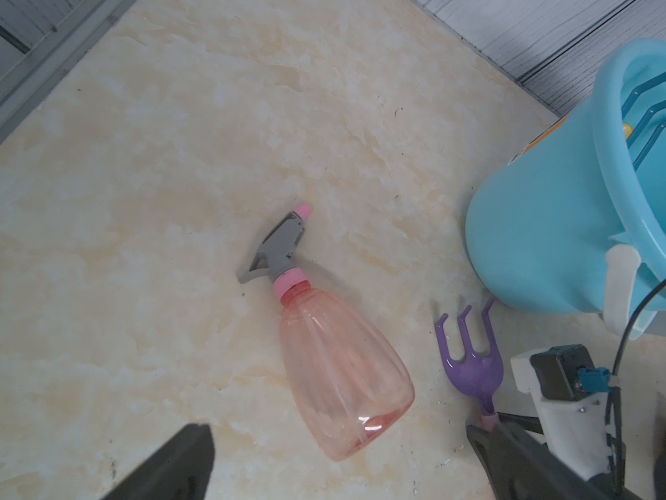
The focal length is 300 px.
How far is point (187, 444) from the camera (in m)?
0.080
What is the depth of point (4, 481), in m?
0.194
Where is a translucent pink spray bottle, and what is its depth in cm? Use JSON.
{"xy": [348, 375], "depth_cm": 20.7}
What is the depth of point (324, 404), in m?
0.199
